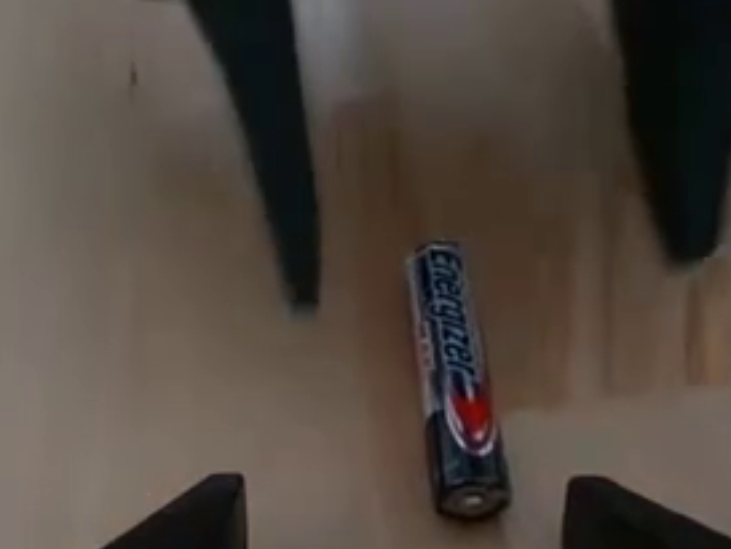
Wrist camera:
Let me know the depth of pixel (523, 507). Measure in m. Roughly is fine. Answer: 0.11 metres
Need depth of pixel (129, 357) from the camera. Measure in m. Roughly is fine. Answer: 0.13 metres
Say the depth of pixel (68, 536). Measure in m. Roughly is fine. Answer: 0.11 metres
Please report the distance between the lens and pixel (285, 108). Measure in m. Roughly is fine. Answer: 0.11 metres
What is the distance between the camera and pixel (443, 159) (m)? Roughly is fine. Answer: 0.16 metres
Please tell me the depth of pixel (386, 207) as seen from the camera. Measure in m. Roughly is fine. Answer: 0.16 metres
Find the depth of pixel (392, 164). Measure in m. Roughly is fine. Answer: 0.16 metres
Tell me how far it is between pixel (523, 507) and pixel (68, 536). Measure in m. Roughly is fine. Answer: 0.06 metres
